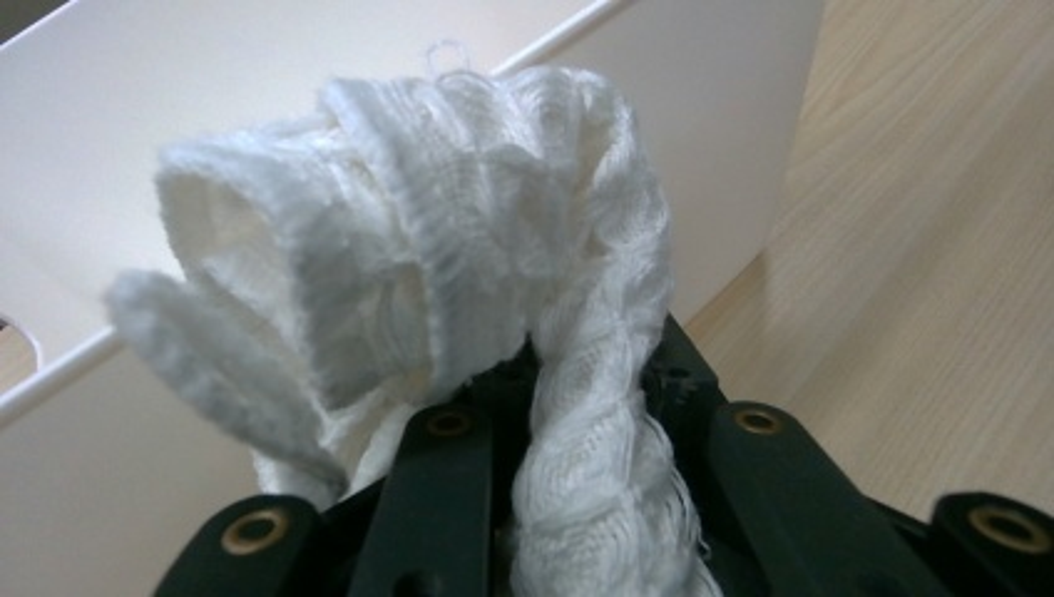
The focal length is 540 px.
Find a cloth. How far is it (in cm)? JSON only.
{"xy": [436, 237], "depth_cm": 6.1}
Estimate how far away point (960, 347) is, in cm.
18.2
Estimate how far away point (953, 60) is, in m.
0.25
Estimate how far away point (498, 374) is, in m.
0.08
